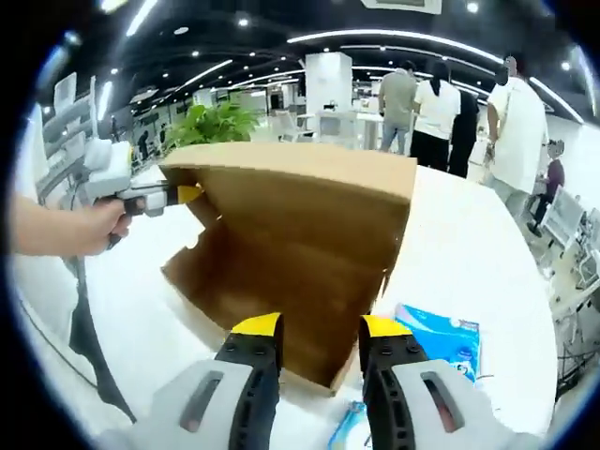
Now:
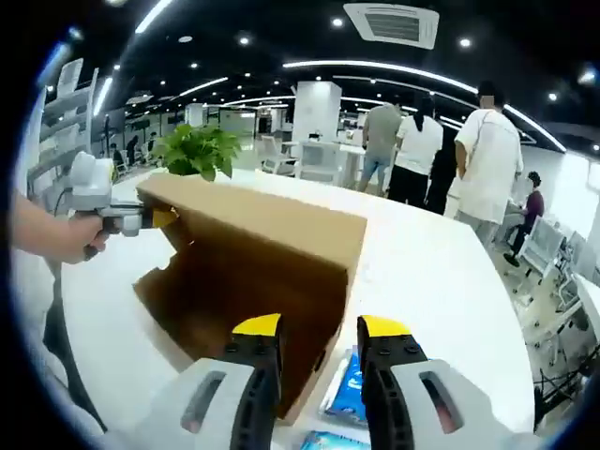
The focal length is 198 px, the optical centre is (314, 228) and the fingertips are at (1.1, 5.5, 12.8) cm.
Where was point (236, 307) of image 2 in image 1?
[271, 277]
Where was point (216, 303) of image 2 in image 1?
[248, 275]
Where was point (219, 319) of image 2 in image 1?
[253, 289]
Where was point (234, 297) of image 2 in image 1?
[268, 266]
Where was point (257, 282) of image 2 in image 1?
[291, 250]
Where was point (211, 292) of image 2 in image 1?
[244, 263]
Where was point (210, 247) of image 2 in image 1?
[240, 220]
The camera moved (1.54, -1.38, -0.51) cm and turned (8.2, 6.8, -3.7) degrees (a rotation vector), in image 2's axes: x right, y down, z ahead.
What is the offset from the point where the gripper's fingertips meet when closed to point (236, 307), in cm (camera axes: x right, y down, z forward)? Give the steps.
Match in image 1: (271, 277)
Lens distortion: too large to triangulate
Estimated depth ≈ 28.9 cm
Right of the camera ≈ -12.8 cm
Down from the camera ≈ 12.9 cm
From the fingertips = (right, down, depth) - fingertips = (-12.8, 12.9, 28.9) - (1.1, 5.5, 12.8) = (-13.9, 7.4, 16.1) cm
Between the fingers? no
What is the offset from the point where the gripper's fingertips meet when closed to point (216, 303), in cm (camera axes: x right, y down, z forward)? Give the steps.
Match in image 1: (248, 275)
Lens distortion: too large to triangulate
Estimated depth ≈ 28.9 cm
Right of the camera ≈ -16.7 cm
Down from the camera ≈ 12.7 cm
From the fingertips = (right, down, depth) - fingertips = (-16.7, 12.7, 28.9) - (1.1, 5.5, 12.8) = (-17.8, 7.2, 16.1) cm
Between the fingers? no
